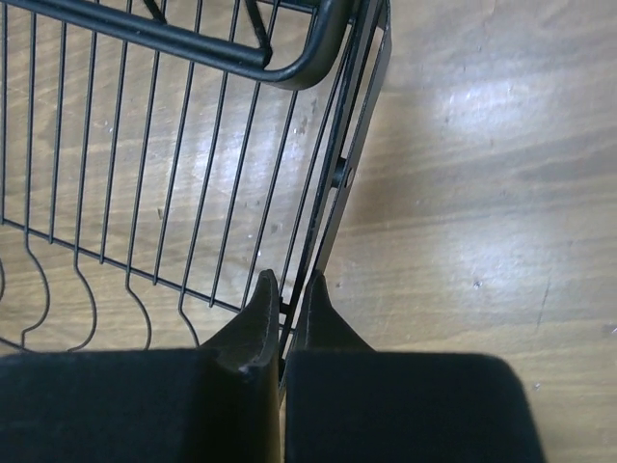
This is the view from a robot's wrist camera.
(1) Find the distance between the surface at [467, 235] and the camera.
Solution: 19.2 centimetres, roughly.
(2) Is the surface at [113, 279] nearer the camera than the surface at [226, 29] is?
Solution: No
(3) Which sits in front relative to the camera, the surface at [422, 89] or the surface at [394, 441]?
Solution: That's the surface at [394, 441].
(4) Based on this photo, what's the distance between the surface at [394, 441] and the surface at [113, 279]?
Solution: Roughly 26.1 centimetres.
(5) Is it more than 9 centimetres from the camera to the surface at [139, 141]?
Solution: Yes
